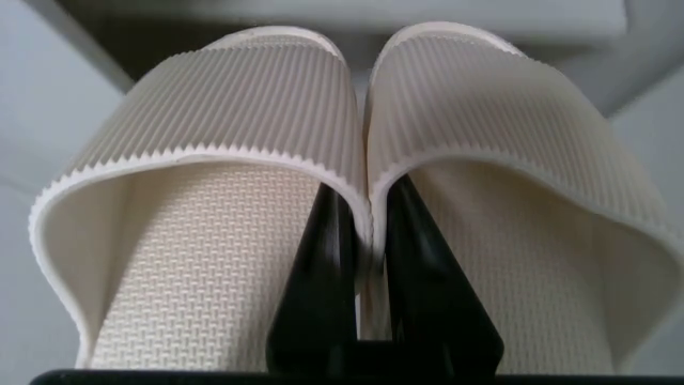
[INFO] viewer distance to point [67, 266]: 10cm.
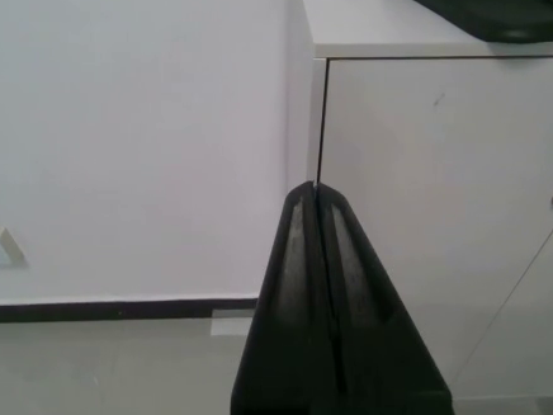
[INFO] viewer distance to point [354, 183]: 38cm.
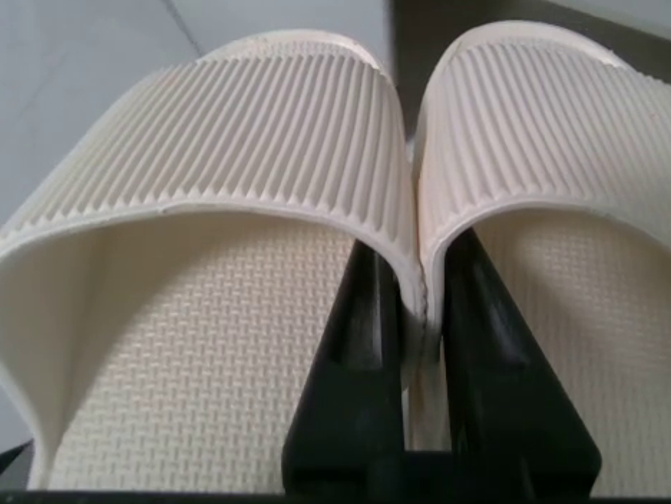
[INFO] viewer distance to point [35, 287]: 11cm.
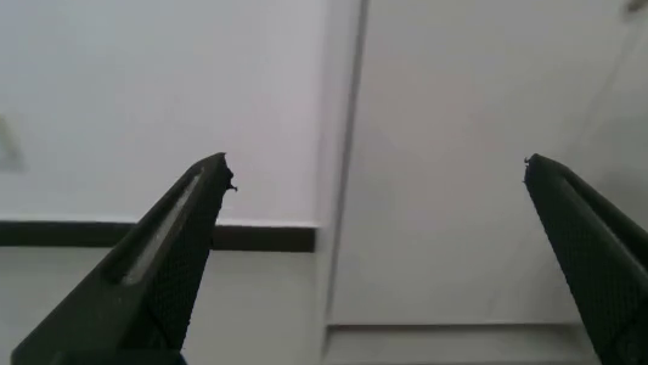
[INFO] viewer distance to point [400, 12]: 34cm.
